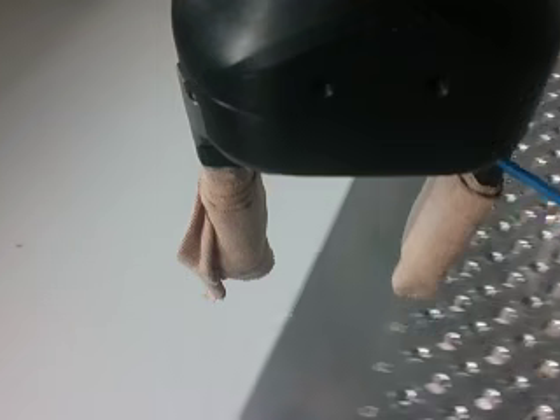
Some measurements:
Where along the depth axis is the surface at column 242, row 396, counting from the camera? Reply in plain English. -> Along the camera's viewing axis, the surface at column 242, row 396 is 22.5 cm out.
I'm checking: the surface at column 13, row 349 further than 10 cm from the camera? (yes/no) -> yes
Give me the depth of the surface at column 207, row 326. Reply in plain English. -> The camera sees the surface at column 207, row 326 at a depth of 25.0 cm.
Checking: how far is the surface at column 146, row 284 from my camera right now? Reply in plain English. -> In camera coordinates, the surface at column 146, row 284 has a depth of 27.2 cm.
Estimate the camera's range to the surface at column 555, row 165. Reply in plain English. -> The image puts the surface at column 555, row 165 at a depth of 28.6 cm.
